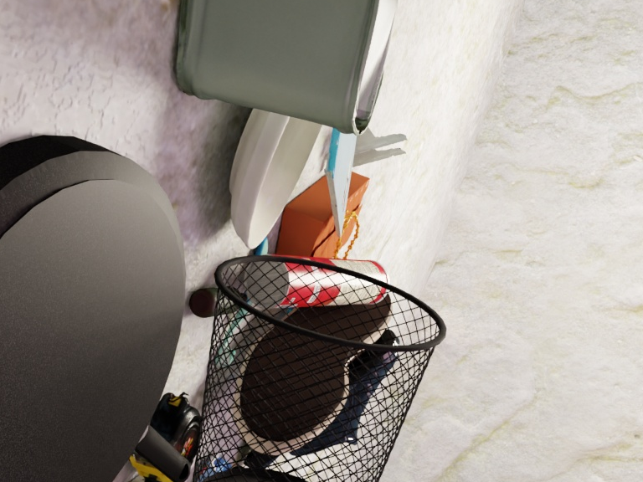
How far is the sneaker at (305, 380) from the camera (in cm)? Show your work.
Edges: (248, 432), (389, 299)
Actual size parallel to the image plane ≈ 21.7 cm
Apparent size = sqrt((389 - 248)^2 + (432 - 299)^2) = 194 px
Focal length ≈ 770 px
Distance = focal length * actual size / apparent size = 770 * 21.7 / 194 = 86.1 cm
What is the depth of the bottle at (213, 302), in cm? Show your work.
Edges: (187, 304), (234, 304)
Actual size parallel to the image plane ≈ 4.2 cm
Apparent size = 234 - 187 = 47 px
Distance = focal length * actual size / apparent size = 770 * 4.2 / 47 = 68.8 cm
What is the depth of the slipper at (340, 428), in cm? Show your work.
Edges: (250, 467), (396, 336)
Actual size parallel to the image plane ≈ 24.4 cm
Apparent size = sqrt((396 - 250)^2 + (467 - 336)^2) = 196 px
Distance = focal length * actual size / apparent size = 770 * 24.4 / 196 = 95.9 cm
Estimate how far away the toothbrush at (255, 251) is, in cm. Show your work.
Edges: (265, 236), (220, 367)
Actual size parallel to the image plane ≈ 13.5 cm
Apparent size = sqrt((265 - 220)^2 + (367 - 236)^2) = 139 px
Distance = focal length * actual size / apparent size = 770 * 13.5 / 139 = 74.8 cm
